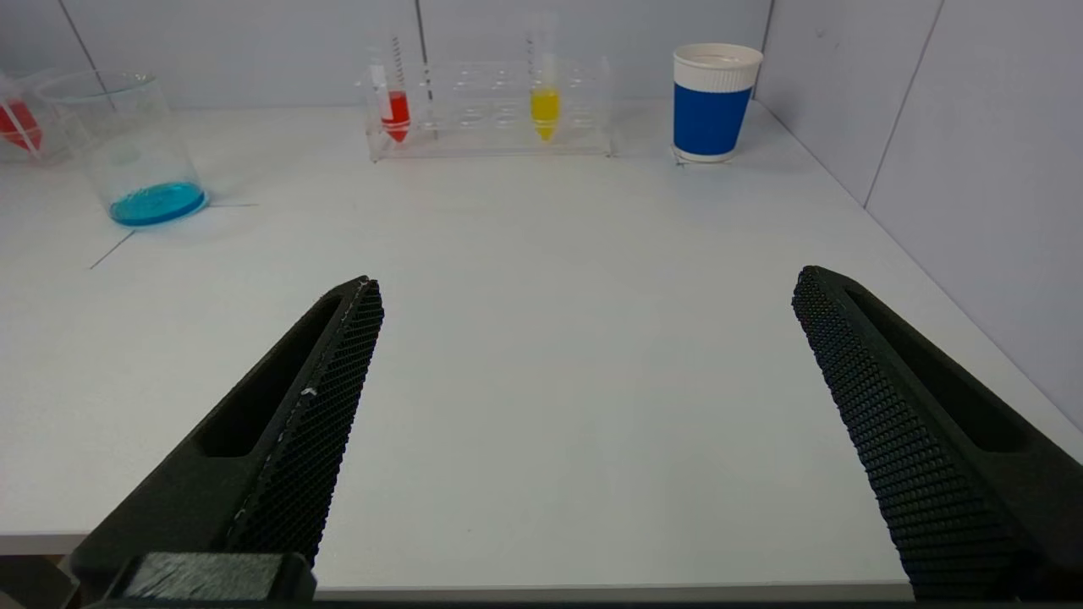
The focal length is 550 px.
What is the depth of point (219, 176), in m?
0.526
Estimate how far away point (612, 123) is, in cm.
60.8
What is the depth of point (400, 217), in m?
0.451
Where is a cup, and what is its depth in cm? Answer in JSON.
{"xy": [716, 66], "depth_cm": 46.0}
